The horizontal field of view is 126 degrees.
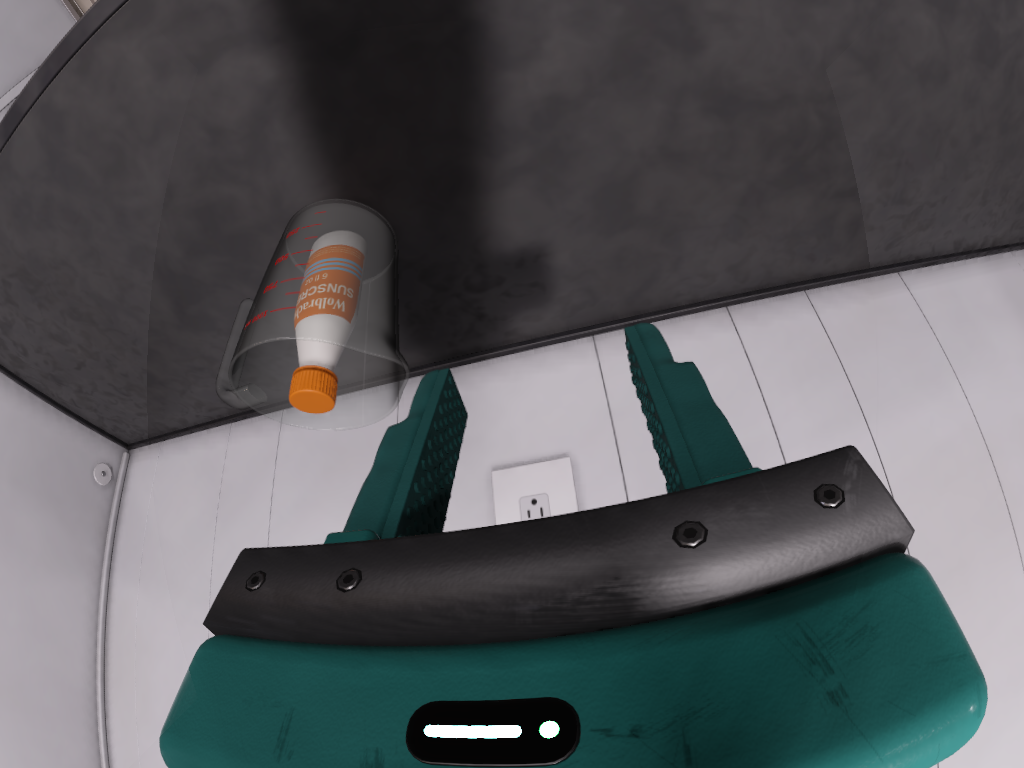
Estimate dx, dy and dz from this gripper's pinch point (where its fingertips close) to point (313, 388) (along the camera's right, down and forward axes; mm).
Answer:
(-136, 6, 124)

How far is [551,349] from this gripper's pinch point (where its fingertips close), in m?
0.36

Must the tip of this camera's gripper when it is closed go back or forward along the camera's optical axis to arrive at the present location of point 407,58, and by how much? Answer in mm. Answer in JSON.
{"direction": "forward", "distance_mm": 85}

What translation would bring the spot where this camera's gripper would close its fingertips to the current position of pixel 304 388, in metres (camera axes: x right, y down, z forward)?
(-0.141, 0.006, 0.122)

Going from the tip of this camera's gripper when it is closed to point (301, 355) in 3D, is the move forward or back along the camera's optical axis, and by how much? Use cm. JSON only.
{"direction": "forward", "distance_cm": 14.4}

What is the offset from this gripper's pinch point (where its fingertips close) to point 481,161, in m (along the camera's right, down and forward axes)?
(-0.032, -0.160, 0.162)

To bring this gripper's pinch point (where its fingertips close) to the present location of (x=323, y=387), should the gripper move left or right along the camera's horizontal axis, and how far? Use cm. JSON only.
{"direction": "left", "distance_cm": 13.1}

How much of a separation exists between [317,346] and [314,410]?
0.04 meters

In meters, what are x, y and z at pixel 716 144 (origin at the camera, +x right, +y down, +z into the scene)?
(0.160, -0.188, 0.306)

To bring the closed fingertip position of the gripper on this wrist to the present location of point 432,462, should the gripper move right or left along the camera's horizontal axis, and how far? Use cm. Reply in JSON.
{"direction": "left", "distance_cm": 3.0}

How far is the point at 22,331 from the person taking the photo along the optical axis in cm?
36.1

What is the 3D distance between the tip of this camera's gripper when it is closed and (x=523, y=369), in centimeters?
35.6

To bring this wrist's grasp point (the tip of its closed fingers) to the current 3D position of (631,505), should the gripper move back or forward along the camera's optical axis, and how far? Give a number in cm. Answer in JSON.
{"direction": "back", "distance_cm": 8.9}

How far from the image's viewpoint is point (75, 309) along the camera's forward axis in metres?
0.36

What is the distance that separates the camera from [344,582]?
2.51 inches

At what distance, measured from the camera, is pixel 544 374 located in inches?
19.60

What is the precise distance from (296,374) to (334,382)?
1.03 inches

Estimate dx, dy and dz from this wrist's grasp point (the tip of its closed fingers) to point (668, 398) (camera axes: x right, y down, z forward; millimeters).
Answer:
(26, 7, -49)

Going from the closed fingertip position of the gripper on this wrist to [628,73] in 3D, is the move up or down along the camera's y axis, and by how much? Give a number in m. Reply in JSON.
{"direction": "up", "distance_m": 0.205}

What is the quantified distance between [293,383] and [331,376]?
2.6 cm
